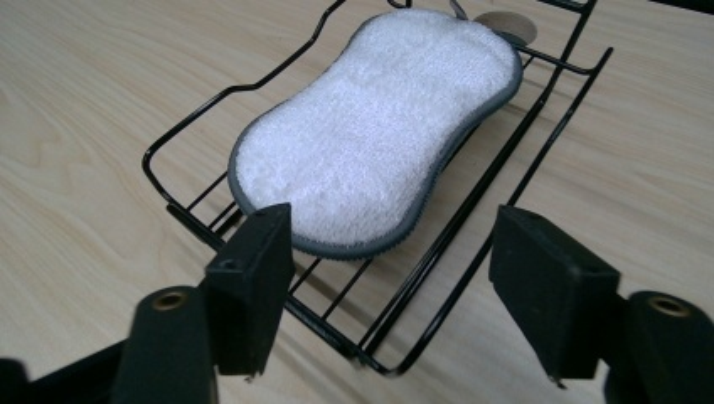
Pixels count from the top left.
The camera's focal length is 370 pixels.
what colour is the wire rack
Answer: The wire rack is black.
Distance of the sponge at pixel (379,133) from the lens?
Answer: 16.5 centimetres
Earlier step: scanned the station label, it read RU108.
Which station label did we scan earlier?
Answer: The scanned station label was RU108.
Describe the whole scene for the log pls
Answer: A white, fuzzy scrubbing sponge with a grey border lies on a black wire rack. The rack sits on a light wood-grain surface, and two dark gripper fingers are visible in the foreground.
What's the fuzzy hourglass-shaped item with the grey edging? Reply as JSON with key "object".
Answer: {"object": "sponge"}
